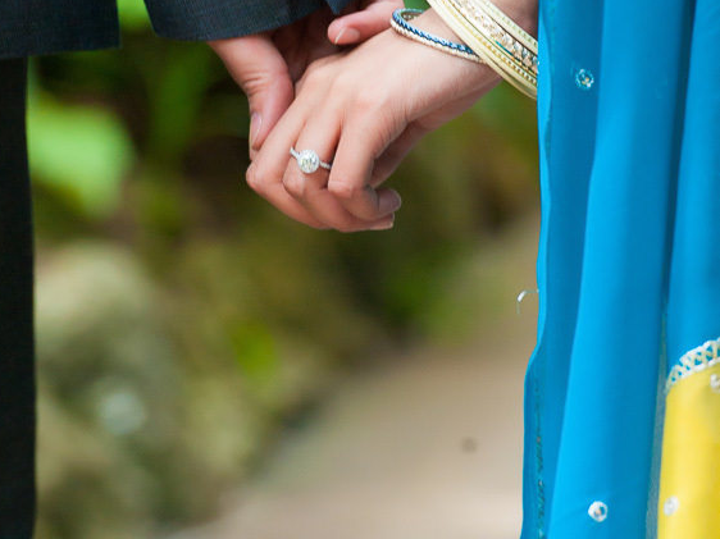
### Give the depth of the blue beaded bangle at <428, 37> relative to the camera.
The blue beaded bangle at <428, 37> lies at roughly 0.949 m from the camera.

